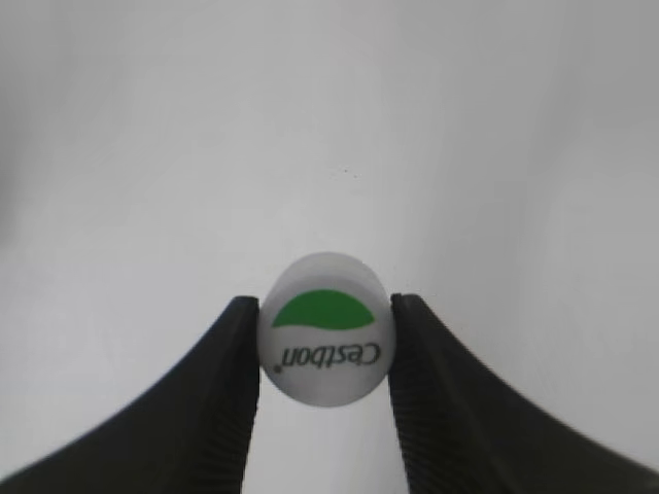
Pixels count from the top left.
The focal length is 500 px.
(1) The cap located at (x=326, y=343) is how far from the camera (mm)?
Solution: It's roughly 107 millimeters from the lens.
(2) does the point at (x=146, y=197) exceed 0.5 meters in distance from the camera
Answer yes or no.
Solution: No.
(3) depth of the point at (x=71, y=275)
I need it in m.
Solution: Roughly 0.270 meters from the viewpoint.
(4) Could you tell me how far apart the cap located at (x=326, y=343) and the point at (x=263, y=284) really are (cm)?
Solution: I get 16.0 centimeters.
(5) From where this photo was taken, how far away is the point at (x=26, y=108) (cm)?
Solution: Around 25.1 centimeters.
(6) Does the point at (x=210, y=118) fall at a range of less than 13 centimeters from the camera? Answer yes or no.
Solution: No.
